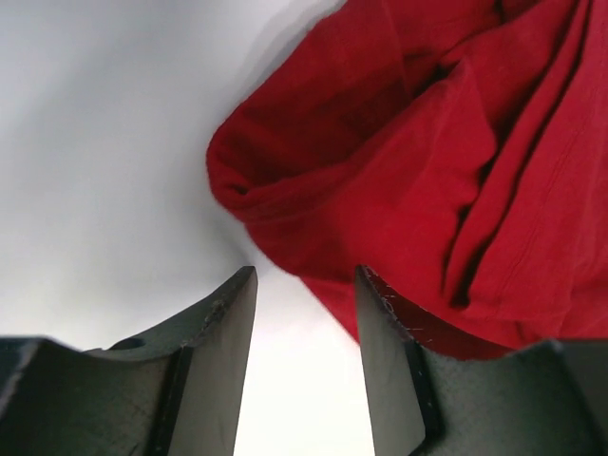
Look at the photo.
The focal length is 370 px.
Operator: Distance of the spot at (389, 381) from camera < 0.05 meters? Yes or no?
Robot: No.
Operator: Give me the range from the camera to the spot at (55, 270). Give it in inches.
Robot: It's about 4.6 inches away.
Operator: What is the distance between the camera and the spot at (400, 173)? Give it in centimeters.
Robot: Close to 13.3 centimeters.
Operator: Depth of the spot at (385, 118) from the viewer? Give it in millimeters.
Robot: About 138 millimeters from the camera.
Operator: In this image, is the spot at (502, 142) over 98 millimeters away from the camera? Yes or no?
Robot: Yes.
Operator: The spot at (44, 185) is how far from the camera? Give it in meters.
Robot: The spot at (44, 185) sits about 0.109 meters away.
